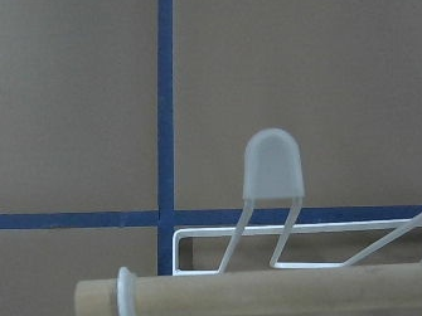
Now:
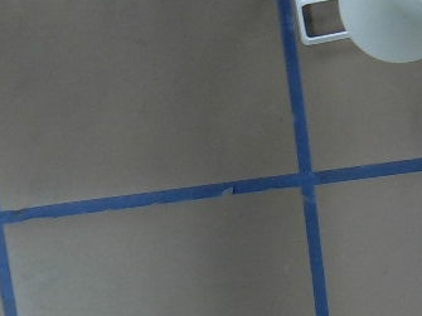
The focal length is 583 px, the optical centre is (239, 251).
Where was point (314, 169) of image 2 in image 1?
out of view
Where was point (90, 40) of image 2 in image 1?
out of view
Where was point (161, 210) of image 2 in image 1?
out of view
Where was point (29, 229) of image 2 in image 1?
out of view
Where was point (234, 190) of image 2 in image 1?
out of view
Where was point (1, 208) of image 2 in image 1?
out of view
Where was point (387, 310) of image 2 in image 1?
out of view
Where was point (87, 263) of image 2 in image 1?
out of view
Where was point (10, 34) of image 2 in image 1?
out of view
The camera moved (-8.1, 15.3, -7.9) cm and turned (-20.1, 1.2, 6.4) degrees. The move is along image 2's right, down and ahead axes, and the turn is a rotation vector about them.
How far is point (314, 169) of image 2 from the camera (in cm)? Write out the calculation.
Same point in image 1: out of view, so can't triangulate
Depth by eye ≈ 43.7 cm
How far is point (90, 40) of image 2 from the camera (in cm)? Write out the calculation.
Same point in image 1: out of view, so can't triangulate
Depth by eye ≈ 42.7 cm
